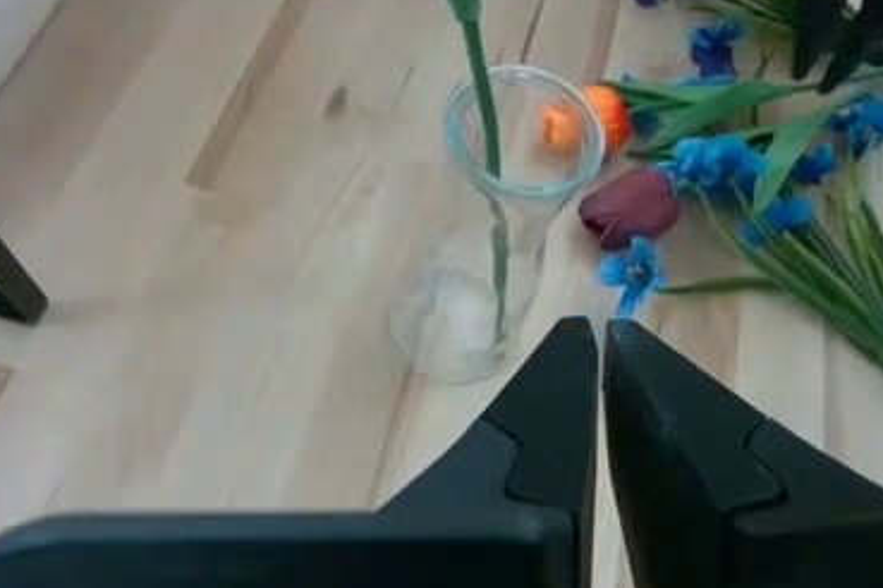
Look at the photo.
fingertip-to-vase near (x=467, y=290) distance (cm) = 22.2
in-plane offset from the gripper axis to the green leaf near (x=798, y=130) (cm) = right by 11.4, down by 3.0
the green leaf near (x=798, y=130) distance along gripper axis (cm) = 25.9
